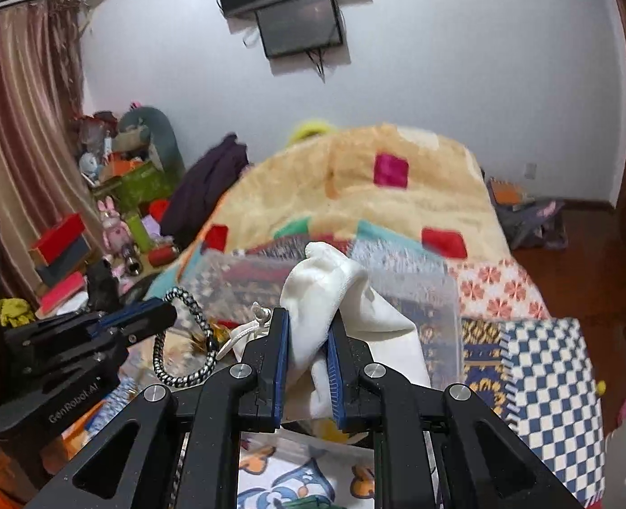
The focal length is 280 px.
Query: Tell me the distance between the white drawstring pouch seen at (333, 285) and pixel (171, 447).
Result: 8.5 cm
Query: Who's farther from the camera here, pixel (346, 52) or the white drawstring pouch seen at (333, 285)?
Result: Pixel (346, 52)
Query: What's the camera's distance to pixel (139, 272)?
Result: 85.5 cm
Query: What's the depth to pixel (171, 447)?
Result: 5.7 cm
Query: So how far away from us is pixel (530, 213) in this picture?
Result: 99.1 cm
